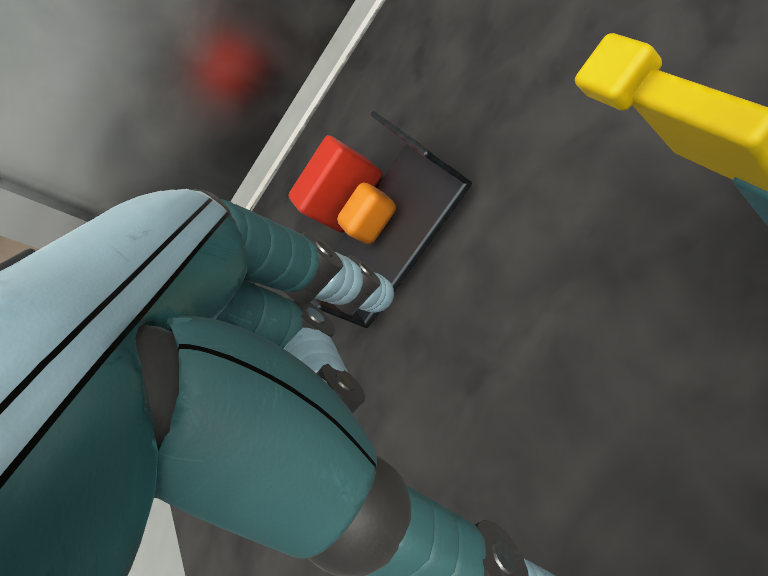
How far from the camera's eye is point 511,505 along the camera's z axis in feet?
0.99

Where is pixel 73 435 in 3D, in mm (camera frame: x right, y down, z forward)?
(-31, 15, 62)

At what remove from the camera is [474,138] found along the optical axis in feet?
1.35

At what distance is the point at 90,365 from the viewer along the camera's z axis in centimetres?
6.7

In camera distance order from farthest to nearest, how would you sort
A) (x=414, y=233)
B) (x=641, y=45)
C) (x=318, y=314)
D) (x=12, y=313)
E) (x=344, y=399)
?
(x=414, y=233), (x=641, y=45), (x=318, y=314), (x=344, y=399), (x=12, y=313)

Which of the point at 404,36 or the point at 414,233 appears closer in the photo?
the point at 414,233

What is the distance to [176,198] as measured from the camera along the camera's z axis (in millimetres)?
108

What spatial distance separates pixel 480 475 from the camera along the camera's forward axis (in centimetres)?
32.2

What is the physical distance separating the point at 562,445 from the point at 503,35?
28.2cm

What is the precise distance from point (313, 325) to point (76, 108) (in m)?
0.46

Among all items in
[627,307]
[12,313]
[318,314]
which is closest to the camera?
[12,313]

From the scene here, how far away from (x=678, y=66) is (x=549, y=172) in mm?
83

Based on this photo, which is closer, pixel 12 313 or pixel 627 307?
pixel 12 313

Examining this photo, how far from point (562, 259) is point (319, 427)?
26.8 centimetres

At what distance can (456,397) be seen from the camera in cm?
35.0

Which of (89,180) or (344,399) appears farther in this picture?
(89,180)

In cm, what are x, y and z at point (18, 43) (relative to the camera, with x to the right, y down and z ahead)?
(-27.7, -18.5, 46.7)

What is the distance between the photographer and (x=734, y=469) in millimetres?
240

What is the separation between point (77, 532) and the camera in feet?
0.20

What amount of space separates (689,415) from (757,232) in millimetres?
83

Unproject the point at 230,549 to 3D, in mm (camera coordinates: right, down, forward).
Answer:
(-113, 193, 455)

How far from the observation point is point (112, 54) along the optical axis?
498 millimetres
